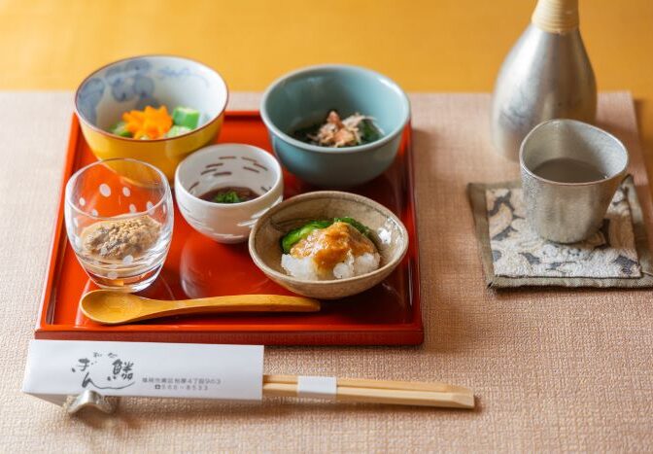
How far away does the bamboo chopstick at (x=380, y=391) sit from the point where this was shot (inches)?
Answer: 28.3 in
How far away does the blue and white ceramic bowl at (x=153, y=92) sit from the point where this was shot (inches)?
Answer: 35.0 in
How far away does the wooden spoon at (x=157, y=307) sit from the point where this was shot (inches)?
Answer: 29.8 in
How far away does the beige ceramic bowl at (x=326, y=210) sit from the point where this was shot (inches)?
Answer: 31.6 in
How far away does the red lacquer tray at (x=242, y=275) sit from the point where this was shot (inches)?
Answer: 31.1 in
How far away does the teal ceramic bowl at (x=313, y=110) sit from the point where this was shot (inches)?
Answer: 34.9 in
